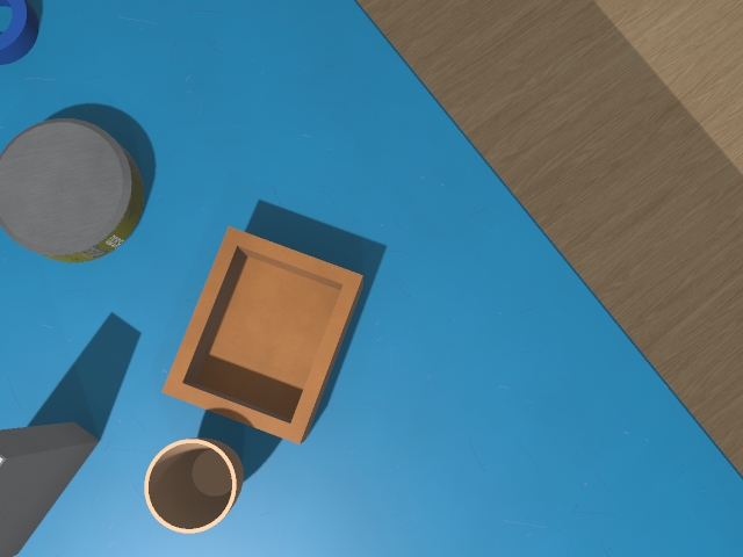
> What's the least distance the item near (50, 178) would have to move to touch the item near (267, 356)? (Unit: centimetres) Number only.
6.4
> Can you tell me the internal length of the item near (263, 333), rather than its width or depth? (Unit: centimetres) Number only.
8.4
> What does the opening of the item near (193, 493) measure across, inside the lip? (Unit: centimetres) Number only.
4.3
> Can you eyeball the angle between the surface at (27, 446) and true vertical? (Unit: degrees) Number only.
0
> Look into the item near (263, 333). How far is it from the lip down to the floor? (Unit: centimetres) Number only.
3.5
